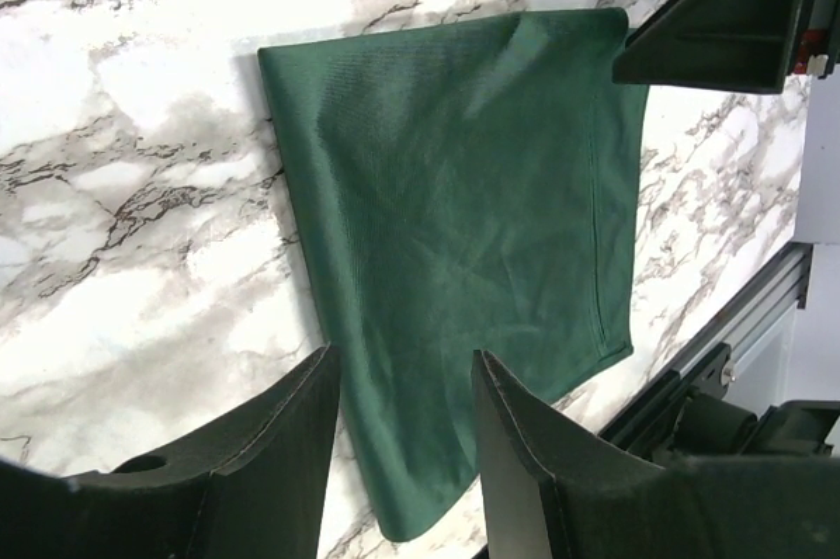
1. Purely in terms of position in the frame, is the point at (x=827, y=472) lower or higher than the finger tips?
lower
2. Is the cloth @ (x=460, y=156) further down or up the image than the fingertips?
up
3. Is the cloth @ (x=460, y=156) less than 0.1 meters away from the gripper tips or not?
no
